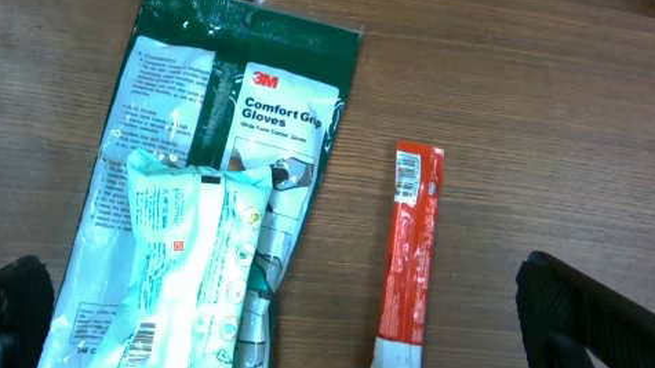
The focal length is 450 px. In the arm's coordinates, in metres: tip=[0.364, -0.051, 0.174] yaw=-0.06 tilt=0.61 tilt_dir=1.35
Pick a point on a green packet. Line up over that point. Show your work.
Green packet: at (233, 86)
Where the gripper would land: (252, 223)
Gap right in the image ≈ -0.013 m
Gap up in the image ≈ 0.080 m
Image right, in the arm's axes = (cos(yaw), sin(yaw)) = (cos(-0.06), sin(-0.06)) = (0.998, -0.060)
Image up, in the arm's axes = (-sin(yaw), cos(yaw)) = (0.060, 0.998)
Move = gap right * image right + gap up * image up = -0.013 * (0.998, -0.060) + 0.080 * (0.060, 0.998) = (-0.008, 0.081) m
New position = tip + move = (0.364, -0.051) + (-0.008, 0.081) = (0.356, 0.030) m
Length of the move = sqrt((-0.008)^2 + 0.081^2) = 0.081 m
Already lined up (within 0.02 m)? 0.081 >= 0.02, so no
